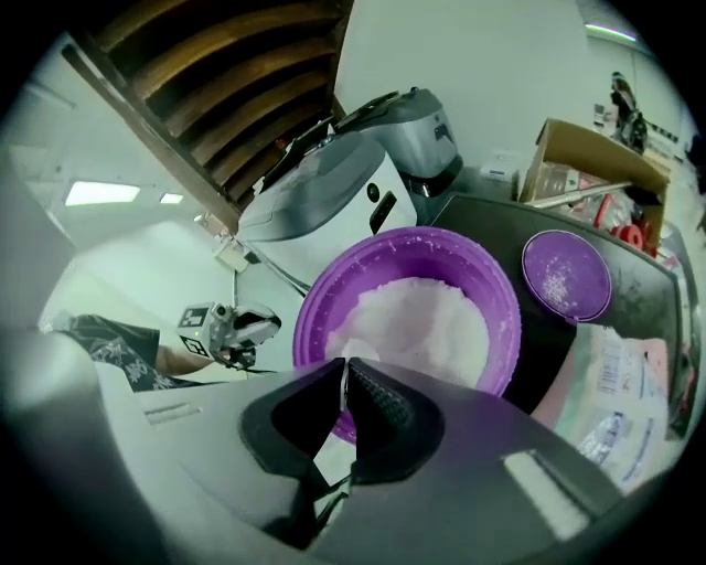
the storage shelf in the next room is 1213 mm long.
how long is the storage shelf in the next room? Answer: the storage shelf in the next room is 1213 mm long.
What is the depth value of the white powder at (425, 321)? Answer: 6.4 inches
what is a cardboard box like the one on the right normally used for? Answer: it's normally used for storing or carrying things.
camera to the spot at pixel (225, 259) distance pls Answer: 115.4 inches
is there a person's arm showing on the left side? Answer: yes, part of an arm with a patterned sleeve shows on the left.
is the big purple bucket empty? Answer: no, it has white stuff in it
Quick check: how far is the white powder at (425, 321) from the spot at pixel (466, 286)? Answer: 2.1 inches
